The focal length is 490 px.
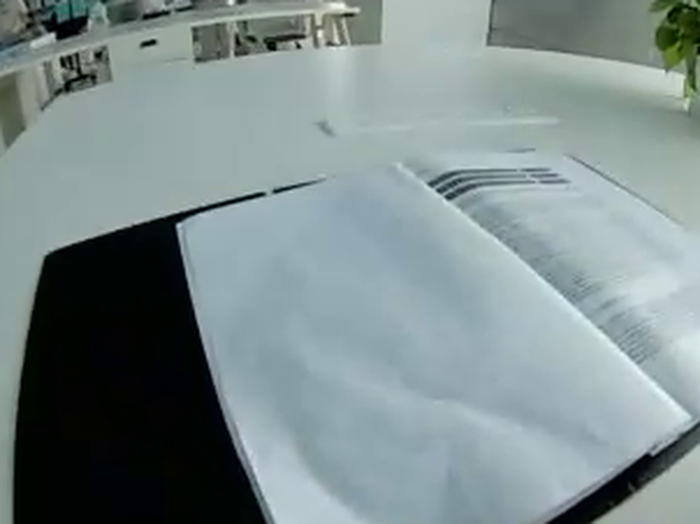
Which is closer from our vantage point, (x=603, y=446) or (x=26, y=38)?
(x=603, y=446)

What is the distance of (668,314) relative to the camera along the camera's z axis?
9.43 inches

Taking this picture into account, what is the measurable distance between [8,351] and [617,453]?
33.4 cm

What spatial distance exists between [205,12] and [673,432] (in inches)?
120.26

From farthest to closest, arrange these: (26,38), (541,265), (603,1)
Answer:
1. (26,38)
2. (603,1)
3. (541,265)

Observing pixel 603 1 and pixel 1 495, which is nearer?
pixel 1 495

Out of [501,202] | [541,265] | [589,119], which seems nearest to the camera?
[541,265]

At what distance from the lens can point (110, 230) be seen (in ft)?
1.170

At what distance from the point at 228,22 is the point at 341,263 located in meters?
2.232

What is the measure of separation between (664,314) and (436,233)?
151mm

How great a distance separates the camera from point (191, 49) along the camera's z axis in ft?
6.882

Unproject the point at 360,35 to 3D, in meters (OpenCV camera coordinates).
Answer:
(0.040, -1.448, 2.894)

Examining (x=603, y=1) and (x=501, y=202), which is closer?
(x=501, y=202)

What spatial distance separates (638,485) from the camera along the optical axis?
0.164 meters

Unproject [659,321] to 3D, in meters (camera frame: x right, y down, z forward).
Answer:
(0.173, 0.029, 0.234)

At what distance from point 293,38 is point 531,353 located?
13.854 feet

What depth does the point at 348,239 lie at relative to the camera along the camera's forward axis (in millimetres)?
313

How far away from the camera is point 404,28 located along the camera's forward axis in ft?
8.925

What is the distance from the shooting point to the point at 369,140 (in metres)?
0.491

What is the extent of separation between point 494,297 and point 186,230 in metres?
0.218

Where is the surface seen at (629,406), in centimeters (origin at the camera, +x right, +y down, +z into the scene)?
(12.7, 6.3, 19.0)

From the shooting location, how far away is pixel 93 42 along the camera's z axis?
6.480 ft

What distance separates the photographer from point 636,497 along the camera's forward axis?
0.160 m
